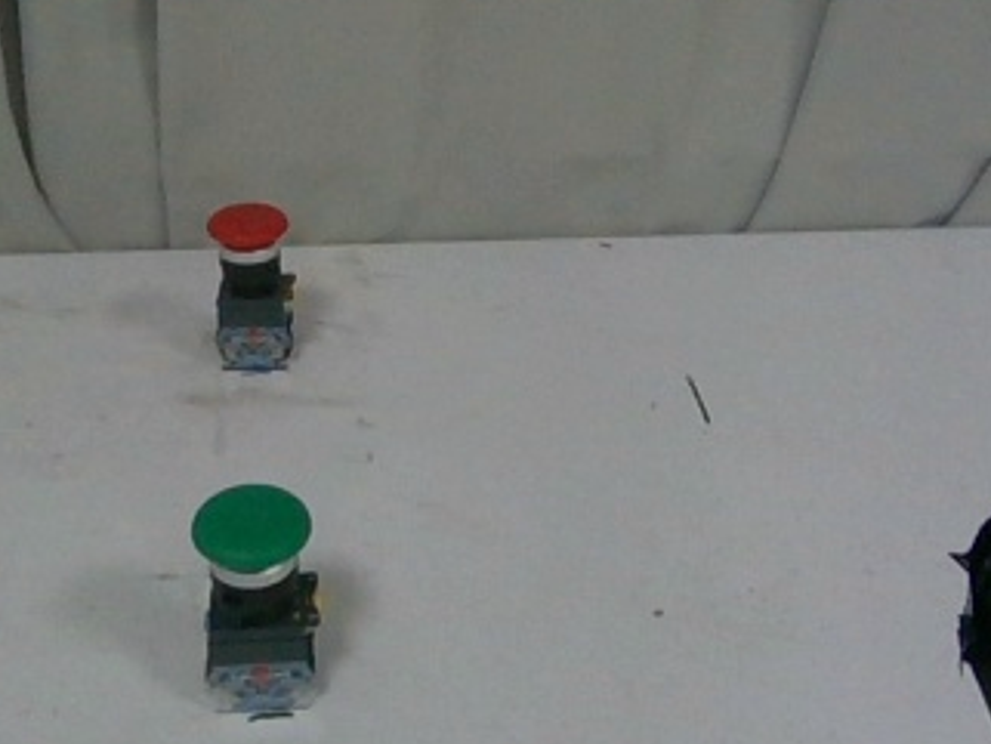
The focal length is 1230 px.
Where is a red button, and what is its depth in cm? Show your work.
Position in the image: (251, 223)
Edges: (208, 228), (288, 228)
Size in the image = 288 - 208 = 80 px
Real size ≈ 3.8 cm
Depth = focal length × real size / size in the image = 1230 × 3.8 / 80 = 58.4 cm
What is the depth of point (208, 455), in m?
0.556
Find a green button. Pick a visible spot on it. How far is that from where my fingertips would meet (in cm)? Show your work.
Where the fingertips would meet: pixel (416, 590), depth ≈ 10.0 cm
Green button: pixel (251, 529), depth ≈ 39.6 cm
Ahead = object depth - fingertip depth = 39.6 - 10.0 = 29.6 cm
Right of the fingertips ≈ -3.0 cm
Down from the fingertips ≈ 4.7 cm
Distance = √(ahead² + right² + down²) = √(29.6² + (-3.0)² + 4.7²) = 30.1 cm
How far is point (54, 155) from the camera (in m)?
0.677
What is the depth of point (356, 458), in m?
0.550
